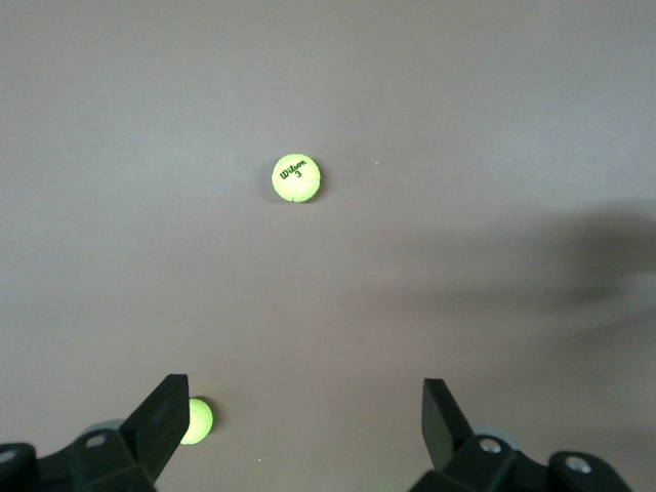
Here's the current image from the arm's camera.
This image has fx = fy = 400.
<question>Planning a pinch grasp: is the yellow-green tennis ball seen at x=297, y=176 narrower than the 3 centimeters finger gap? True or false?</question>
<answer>false</answer>
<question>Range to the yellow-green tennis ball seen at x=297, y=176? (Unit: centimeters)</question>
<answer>That's 55.0 centimeters.</answer>
